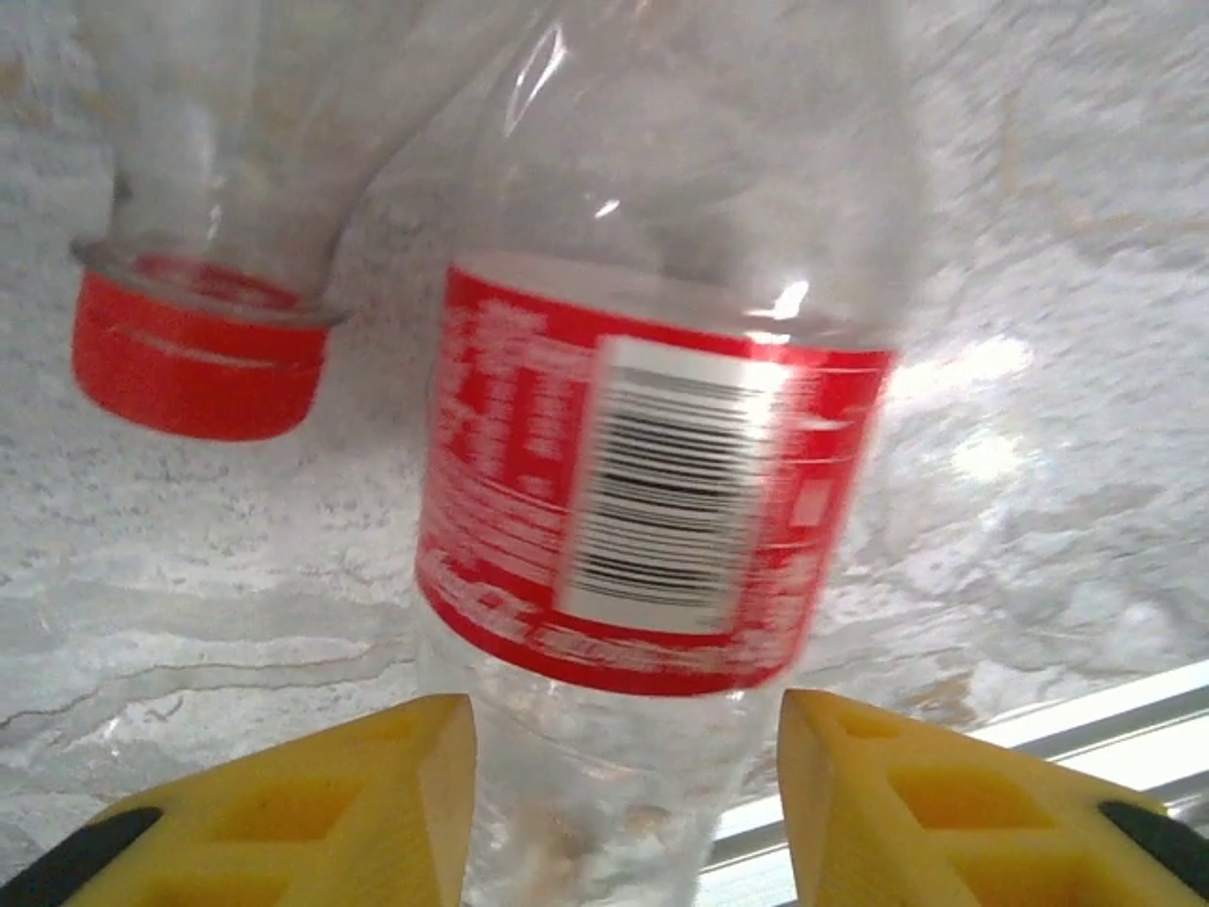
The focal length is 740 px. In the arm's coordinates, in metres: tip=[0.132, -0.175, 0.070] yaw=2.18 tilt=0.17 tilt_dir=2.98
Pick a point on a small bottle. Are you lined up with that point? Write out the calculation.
Small bottle: pixel (682, 274)
Going straight down, the gripper lands at: (587, 532)
Offset right in the image ≈ 0.018 m
Offset up in the image ≈ 0.051 m
Image right, in the arm's axes = (cos(yaw), sin(yaw)) = (cos(2.18), sin(2.18)) = (-0.572, 0.820)
Image up, in the arm's axes = (-sin(yaw), cos(yaw)) = (-0.820, -0.572)
Move = offset right · image right + offset up · image up = 0.018 · (-0.572, 0.820) + 0.051 · (-0.820, -0.572) = (-0.052, -0.014) m
Target = tip + move = (0.132, -0.175) + (-0.052, -0.014) = (0.080, -0.189) m
Length of the move = √((-0.052)² + (-0.014)²) = 0.054 m
Lined up (within 0.02 m)? 0.054 ≥ 0.02, so no
